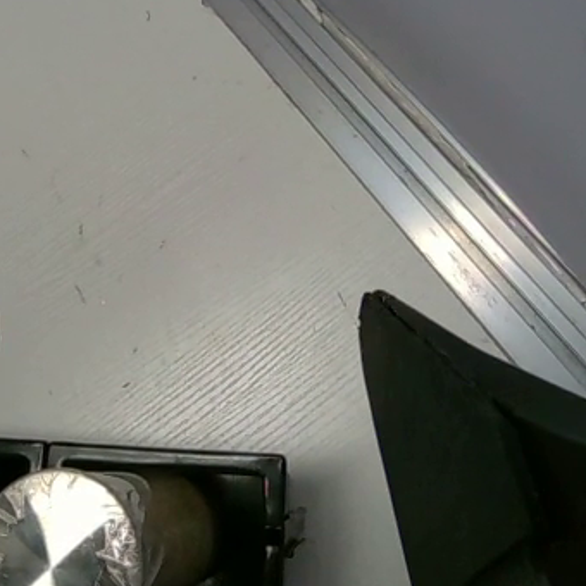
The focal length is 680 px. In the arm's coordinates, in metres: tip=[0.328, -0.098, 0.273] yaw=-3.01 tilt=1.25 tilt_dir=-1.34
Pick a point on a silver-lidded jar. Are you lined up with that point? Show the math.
Silver-lidded jar: at (73, 547)
Spot straight below the gripper: (317, 410)
Gap right in the picture ~ -0.071 m
Gap up in the picture ~ -0.060 m
Picture right, in the arm's axes = (cos(yaw), sin(yaw)) = (cos(-3.01), sin(-3.01)) = (-0.991, -0.131)
Picture up, in the arm's axes = (-sin(yaw), cos(yaw)) = (0.131, -0.991)
Move = gap right * picture right + gap up * picture up = -0.071 * (-0.991, -0.131) + (-0.060) * (0.131, -0.991) = (0.063, 0.069) m
Goal = tip + move = (0.328, -0.098) + (0.063, 0.069) = (0.391, -0.029) m
Length of the move = sqrt(0.063**2 + 0.069**2) = 0.093 m
Lined up (within 0.02 m)? 0.093 >= 0.02, so no
